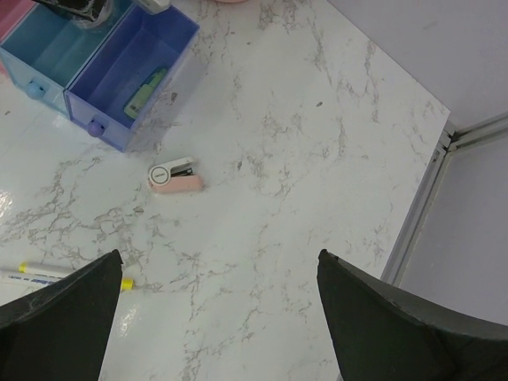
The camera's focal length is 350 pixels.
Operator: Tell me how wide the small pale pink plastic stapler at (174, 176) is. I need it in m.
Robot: 0.038 m
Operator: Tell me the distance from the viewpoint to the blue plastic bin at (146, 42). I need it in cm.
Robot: 46.3 cm
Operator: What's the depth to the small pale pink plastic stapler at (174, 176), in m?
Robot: 0.428 m
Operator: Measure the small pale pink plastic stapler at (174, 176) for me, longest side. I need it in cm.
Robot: 5.9 cm
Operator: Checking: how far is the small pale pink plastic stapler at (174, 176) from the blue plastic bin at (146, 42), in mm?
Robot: 193 mm
